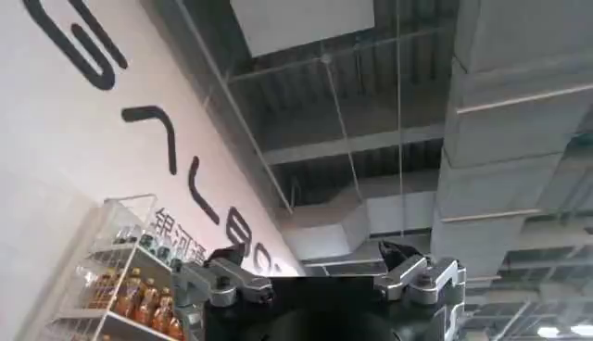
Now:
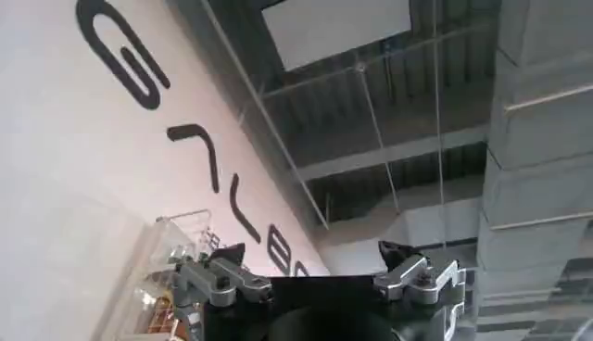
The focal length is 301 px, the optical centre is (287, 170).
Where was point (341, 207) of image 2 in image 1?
[305, 192]
